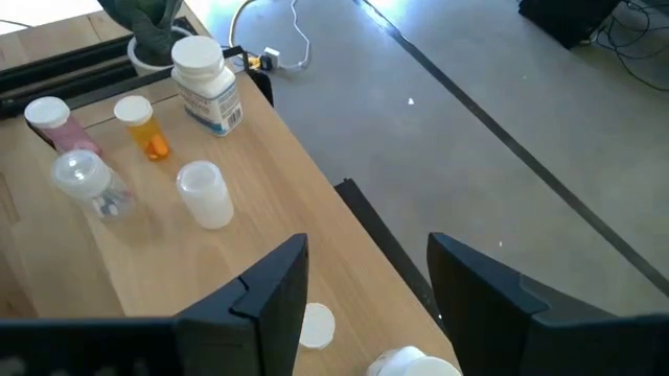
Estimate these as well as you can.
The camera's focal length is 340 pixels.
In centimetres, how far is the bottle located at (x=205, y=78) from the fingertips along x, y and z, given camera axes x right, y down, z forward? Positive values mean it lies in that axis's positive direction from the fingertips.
(-12.3, -11.0, 17.1)
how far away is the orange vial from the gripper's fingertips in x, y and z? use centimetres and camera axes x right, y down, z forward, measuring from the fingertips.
(-17.6, -8.1, 15.8)
